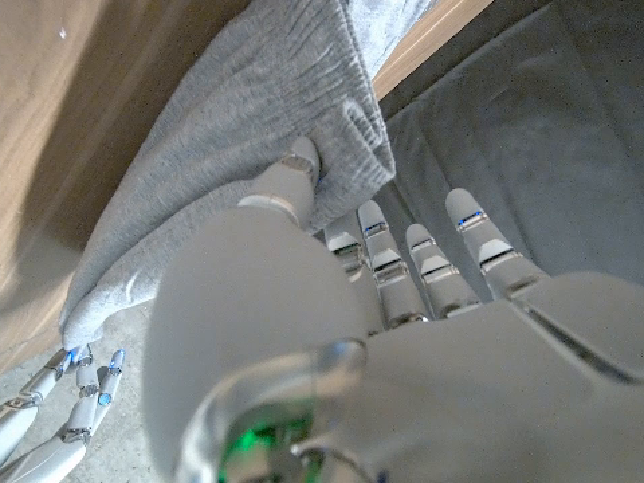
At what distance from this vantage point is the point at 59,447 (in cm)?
30.0

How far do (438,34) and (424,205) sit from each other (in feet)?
1.07

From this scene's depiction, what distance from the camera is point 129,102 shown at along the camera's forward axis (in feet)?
0.75

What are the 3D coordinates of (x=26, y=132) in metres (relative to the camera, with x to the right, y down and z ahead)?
(-0.189, -0.064, 0.194)

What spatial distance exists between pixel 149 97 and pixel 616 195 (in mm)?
811

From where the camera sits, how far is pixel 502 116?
63.9 cm

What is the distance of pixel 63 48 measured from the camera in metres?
0.17

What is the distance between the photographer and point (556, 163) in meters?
0.62

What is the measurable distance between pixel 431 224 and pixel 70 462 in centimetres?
73.9

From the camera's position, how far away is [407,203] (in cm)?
75.3

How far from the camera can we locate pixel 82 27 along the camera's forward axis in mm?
162

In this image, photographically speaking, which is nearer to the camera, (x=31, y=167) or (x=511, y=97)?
(x=31, y=167)

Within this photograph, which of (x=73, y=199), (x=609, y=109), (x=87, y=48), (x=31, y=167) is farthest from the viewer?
(x=609, y=109)

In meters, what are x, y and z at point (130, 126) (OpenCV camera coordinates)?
(-0.159, -0.087, 0.252)

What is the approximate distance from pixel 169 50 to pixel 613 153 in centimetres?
77.2

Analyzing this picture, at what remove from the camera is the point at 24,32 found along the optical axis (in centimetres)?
14.8

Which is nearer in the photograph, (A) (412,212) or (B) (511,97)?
(B) (511,97)

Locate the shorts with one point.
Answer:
(283, 121)
